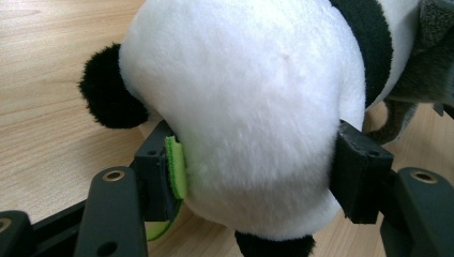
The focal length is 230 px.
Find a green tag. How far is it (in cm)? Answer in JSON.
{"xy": [177, 167], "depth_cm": 7.6}
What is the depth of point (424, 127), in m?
0.35
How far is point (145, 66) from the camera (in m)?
0.08
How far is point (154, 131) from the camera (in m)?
0.08
